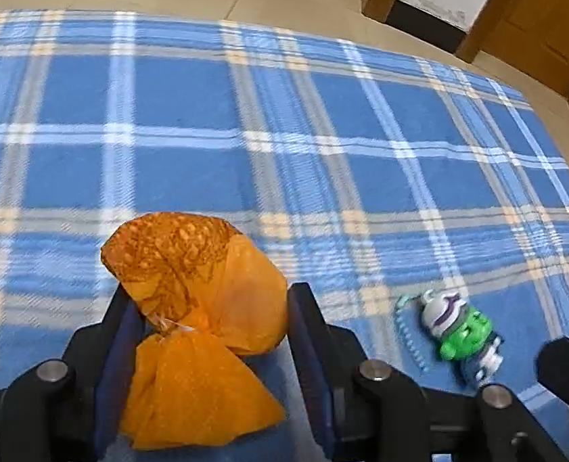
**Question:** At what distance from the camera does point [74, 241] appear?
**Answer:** 14.3 centimeters

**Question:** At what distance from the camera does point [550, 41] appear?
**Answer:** 164.8 centimeters

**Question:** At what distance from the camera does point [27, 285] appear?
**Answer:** 12.8 centimeters

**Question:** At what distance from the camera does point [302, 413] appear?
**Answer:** 13.8 centimeters

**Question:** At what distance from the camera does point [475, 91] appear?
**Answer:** 30.2 centimeters

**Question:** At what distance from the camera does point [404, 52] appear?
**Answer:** 146.8 centimeters

